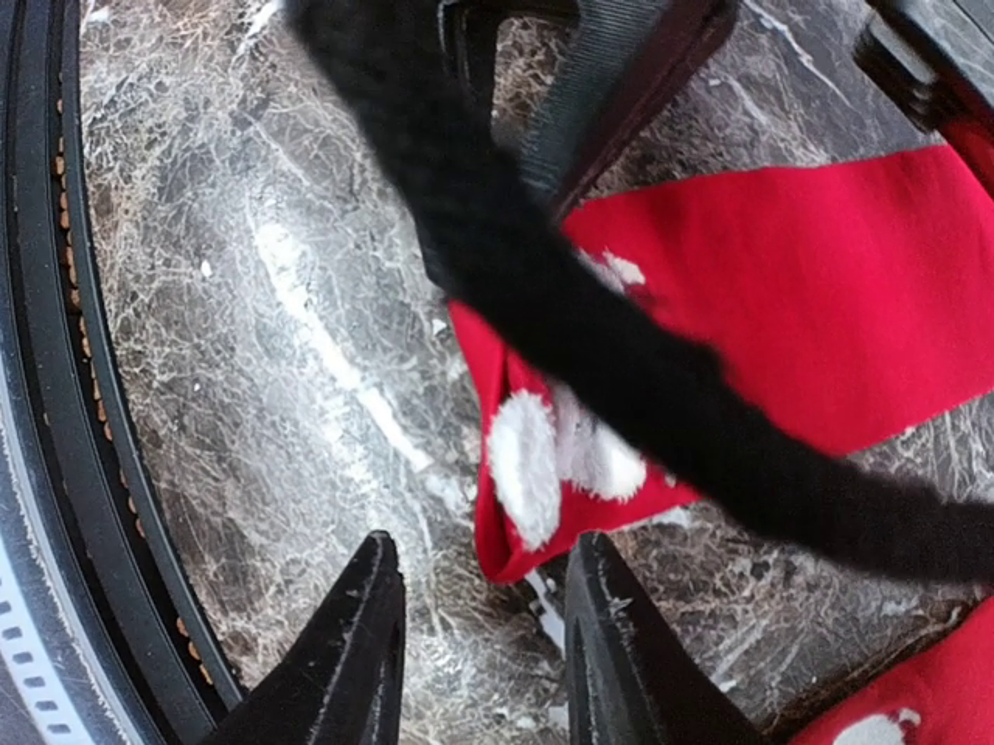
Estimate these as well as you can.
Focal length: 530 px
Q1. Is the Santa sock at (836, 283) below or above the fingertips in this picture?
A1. above

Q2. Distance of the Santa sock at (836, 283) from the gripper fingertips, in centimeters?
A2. 11.8 centimeters

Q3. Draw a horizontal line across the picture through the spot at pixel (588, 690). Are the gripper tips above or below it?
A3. above

